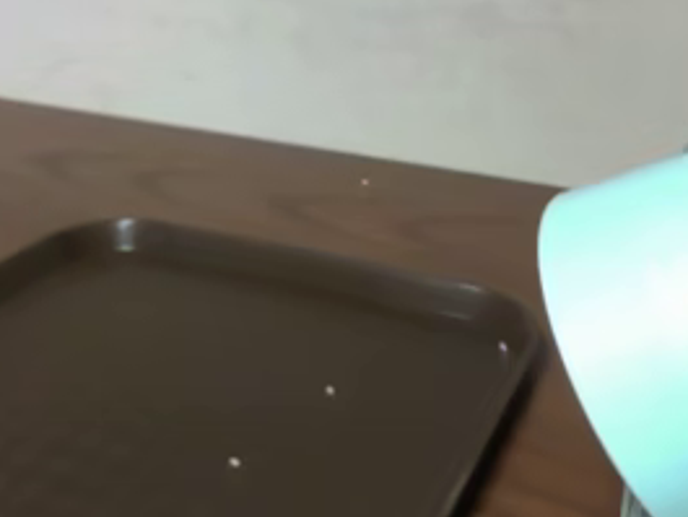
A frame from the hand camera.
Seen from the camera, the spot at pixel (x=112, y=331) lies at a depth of 465 mm.
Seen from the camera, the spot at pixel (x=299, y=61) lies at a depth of 676 mm.
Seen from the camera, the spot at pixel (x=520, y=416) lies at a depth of 387 mm.
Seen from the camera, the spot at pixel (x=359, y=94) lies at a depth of 664 mm.
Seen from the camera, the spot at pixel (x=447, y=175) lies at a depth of 647 mm.
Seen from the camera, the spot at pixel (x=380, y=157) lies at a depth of 679 mm.
